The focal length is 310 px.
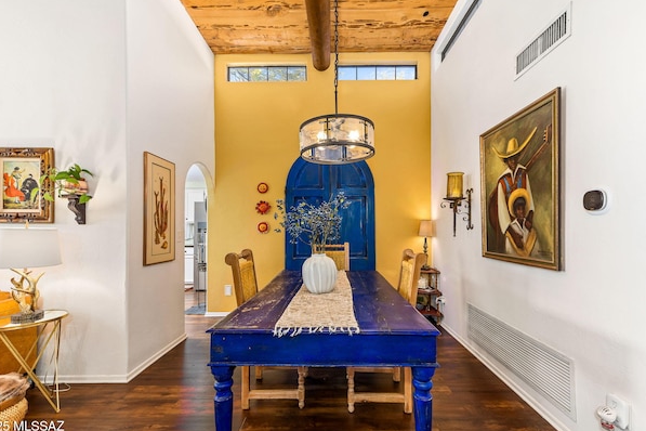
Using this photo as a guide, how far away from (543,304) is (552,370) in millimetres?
400

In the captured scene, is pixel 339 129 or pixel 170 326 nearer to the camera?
pixel 339 129

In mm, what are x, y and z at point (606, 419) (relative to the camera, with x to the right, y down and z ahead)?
(1383, 996, 1565)

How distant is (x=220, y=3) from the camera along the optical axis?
3.48 meters

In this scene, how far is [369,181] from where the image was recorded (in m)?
4.50

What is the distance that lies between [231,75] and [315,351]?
431 cm

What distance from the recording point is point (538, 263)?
2116mm

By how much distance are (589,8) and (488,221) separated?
159 cm

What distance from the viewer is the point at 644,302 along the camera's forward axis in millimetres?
1438

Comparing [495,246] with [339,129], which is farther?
[495,246]

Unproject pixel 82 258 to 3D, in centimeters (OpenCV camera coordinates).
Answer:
(-199, 35, 255)

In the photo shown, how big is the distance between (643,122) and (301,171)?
350 centimetres

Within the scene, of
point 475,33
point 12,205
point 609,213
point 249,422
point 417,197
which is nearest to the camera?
point 609,213

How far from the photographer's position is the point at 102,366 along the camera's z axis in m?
2.53

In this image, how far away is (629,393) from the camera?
1515 mm

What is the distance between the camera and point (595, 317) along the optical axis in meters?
1.69

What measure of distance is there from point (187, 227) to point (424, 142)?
5.37 metres

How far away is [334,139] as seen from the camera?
205 centimetres

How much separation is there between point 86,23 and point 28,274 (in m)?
2.08

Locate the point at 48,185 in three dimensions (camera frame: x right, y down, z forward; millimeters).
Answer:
(-2244, -243, 2506)

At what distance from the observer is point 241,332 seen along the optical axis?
1.52 metres

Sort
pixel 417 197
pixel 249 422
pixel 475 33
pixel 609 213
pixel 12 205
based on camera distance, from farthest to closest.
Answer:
pixel 417 197 > pixel 475 33 > pixel 12 205 > pixel 249 422 > pixel 609 213

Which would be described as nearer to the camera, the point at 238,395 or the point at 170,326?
the point at 238,395
